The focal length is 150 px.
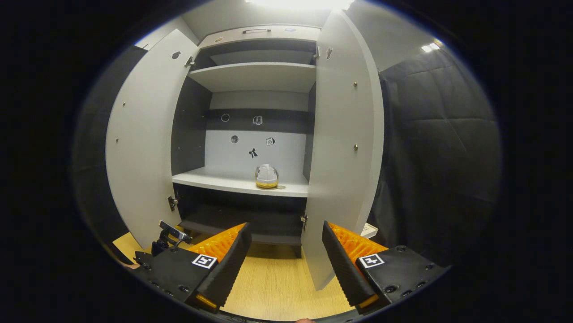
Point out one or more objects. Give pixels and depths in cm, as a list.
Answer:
- shoe cabinet [250, 184]: 43.0 cm

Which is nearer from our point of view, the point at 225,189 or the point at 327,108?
the point at 327,108

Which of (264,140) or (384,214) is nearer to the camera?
(264,140)

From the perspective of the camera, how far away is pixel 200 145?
1.882 ft

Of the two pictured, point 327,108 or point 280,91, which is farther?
point 280,91

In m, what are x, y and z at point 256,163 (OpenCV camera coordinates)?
(-0.143, -0.006, 0.646)

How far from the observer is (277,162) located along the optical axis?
65.0 cm

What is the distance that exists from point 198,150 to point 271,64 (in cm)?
50.5

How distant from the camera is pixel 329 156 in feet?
0.84

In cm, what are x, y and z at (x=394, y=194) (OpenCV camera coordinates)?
(73.1, 23.2, 76.4)

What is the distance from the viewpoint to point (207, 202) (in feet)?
1.96

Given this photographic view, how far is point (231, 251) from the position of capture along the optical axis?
3.22 inches

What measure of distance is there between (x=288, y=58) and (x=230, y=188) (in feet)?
2.12

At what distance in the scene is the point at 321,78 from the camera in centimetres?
30.8

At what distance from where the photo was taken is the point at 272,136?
24.84 inches

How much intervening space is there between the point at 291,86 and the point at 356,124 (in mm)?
504

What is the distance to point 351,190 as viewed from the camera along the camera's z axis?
16.9cm

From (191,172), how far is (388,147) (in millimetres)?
1164
